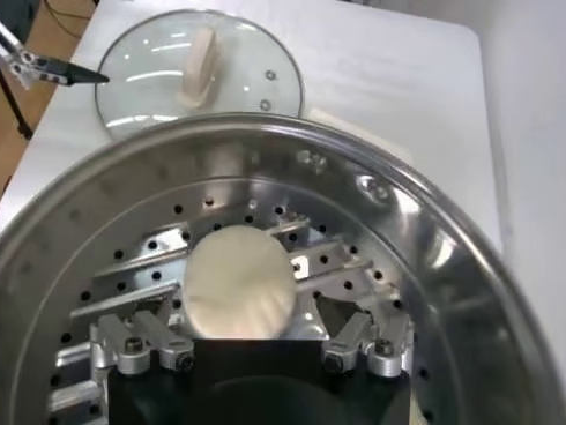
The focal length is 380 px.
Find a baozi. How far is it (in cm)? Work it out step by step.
Pixel: (239, 281)
Opposite edges: (183, 282), (296, 282)
Apparent size = 296 − 183 = 113 px
Physical size ≈ 7.3 cm
Depth = focal length × physical size / apparent size = 380 × 7.3 / 113 = 24.5 cm
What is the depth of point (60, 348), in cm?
24.5
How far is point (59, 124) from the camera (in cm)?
48.8
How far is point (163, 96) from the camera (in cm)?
50.5
